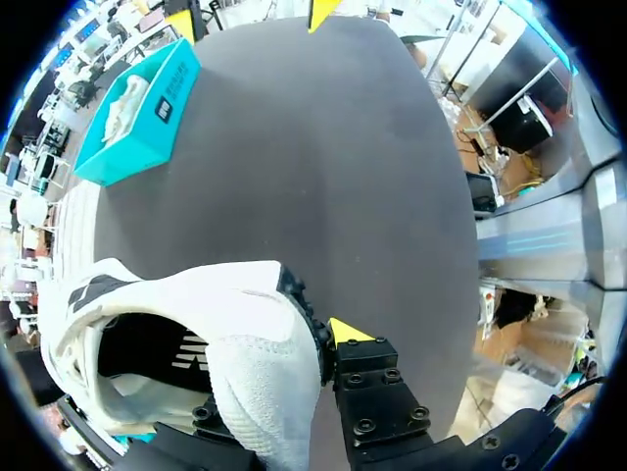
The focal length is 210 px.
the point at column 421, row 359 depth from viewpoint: 0.307 metres
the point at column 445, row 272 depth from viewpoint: 0.324 metres
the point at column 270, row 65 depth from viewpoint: 0.386 metres
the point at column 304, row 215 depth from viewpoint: 0.340 metres
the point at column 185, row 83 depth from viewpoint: 0.350 metres
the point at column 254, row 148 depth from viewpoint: 0.356 metres
